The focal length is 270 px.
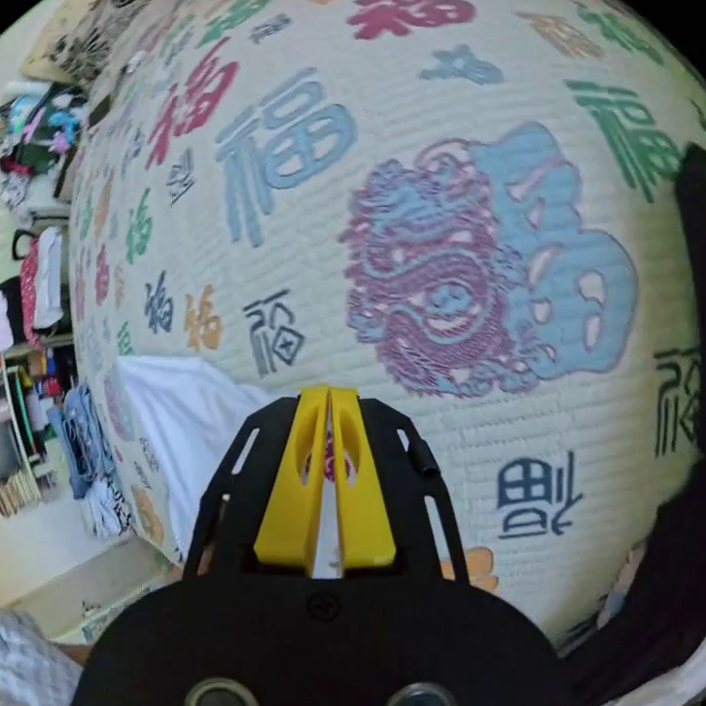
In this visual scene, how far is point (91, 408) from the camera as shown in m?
0.51

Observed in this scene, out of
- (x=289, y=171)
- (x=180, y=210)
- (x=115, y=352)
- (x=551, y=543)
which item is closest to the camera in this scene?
(x=551, y=543)

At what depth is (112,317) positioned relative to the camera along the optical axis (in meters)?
0.37

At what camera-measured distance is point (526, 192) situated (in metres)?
0.12

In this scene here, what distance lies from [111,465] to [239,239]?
74.6 centimetres

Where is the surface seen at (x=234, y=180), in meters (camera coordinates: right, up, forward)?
(-0.098, 0.155, 0.204)

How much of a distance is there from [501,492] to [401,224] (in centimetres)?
17.0

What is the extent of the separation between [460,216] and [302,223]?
0.336 feet

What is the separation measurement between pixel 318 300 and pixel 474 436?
0.13 m

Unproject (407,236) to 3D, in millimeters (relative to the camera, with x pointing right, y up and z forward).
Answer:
(32, 67, 152)

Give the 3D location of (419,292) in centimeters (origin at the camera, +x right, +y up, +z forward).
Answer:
(3.8, 3.5, 15.3)

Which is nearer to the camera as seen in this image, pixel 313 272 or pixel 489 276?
pixel 489 276

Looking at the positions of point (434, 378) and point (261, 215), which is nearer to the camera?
point (434, 378)

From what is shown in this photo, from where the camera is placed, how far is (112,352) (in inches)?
15.09

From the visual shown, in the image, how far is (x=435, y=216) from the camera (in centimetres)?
14.5

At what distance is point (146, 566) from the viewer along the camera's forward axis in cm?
138.6

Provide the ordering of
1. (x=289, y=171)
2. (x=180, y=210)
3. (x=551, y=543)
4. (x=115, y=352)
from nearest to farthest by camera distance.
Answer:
(x=551, y=543), (x=289, y=171), (x=180, y=210), (x=115, y=352)

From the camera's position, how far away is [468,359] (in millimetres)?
146

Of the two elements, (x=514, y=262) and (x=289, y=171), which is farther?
(x=289, y=171)

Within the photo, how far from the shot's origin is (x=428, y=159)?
0.466ft

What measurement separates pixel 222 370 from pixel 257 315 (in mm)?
67

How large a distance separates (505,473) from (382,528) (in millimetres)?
120

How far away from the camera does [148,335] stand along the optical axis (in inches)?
11.49
